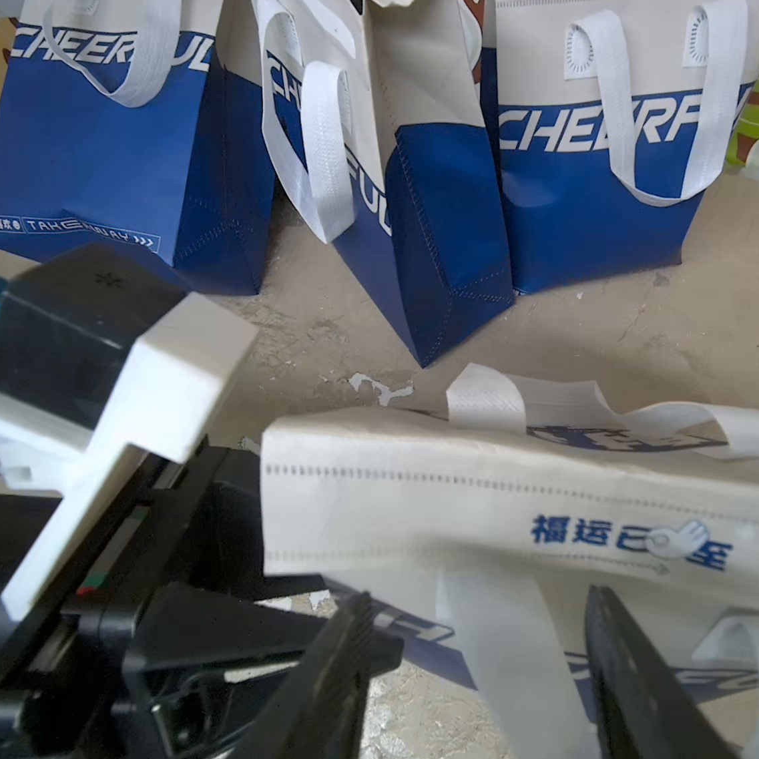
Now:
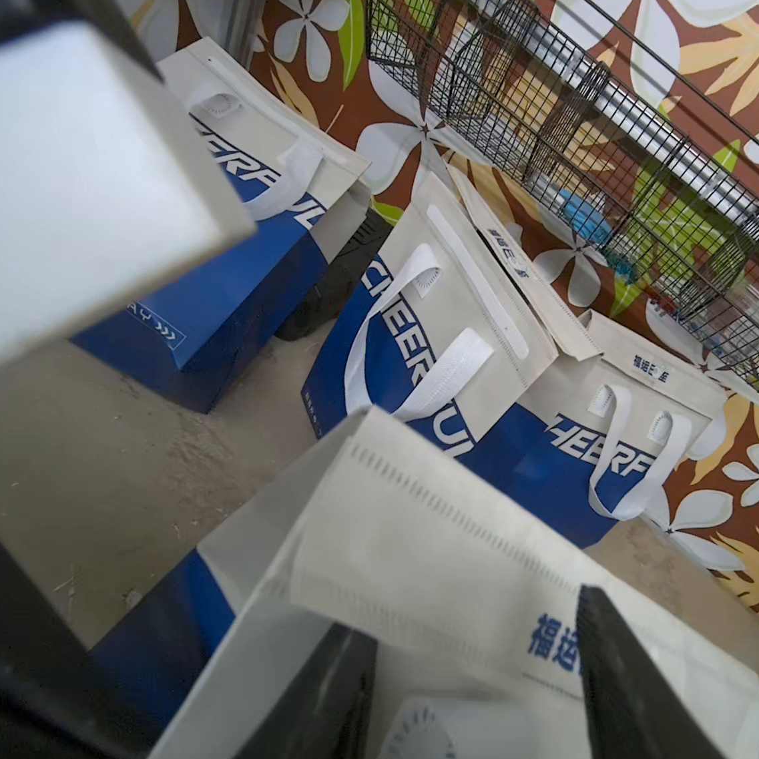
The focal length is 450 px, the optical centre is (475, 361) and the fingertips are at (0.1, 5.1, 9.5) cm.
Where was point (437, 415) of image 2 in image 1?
[356, 181]
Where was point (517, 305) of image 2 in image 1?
out of view
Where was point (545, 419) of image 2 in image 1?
[495, 124]
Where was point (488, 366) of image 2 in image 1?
[346, 93]
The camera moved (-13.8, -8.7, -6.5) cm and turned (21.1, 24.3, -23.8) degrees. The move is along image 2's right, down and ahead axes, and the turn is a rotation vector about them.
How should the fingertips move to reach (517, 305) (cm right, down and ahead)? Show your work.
In image 1: out of view, so can't triangulate
Estimated depth ~ 30.0 cm
Right of the camera ~ 2.8 cm
Down from the camera ~ -3.5 cm
Offset = (right, down, depth) - fingertips = (2.8, -3.5, 30.0) - (0.1, 5.1, 9.5) = (2.7, -8.6, 20.5) cm
Is that point where the fingertips would close? no
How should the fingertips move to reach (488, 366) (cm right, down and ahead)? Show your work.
In image 1: (346, 93)
Lens distortion: small
Without the rotation = (346, 93) rotated by (-21.1, -24.3, 23.8) degrees = (244, 190)
Disparity in x = 244 - 488 = -244 px
Pixels from centre = 244 - 475 = -231 px
Depth = (focal length * move right - pixels from centre * move ahead) / disparity = (450 * (-13.8) - (-231) * (-6.5)) / (-244) = (-6210 - 1501.5) / (-244) = -7711.5 / (-244) = 31.6 cm
Right of the camera = (x - centre x) * depth / focal length = (488 - 475) * 31.6 / 450 = 0.9 cm
Down from the camera = (y - centre y) * depth / focal length = (366 - 361) * 31.6 / 450 = 0.4 cm
Offset = (right, down, depth) - fingertips = (0.9, 0.4, 31.6) - (0.1, 5.1, 9.5) = (0.8, -4.7, 22.1) cm
Is that point where the fingertips would close? no
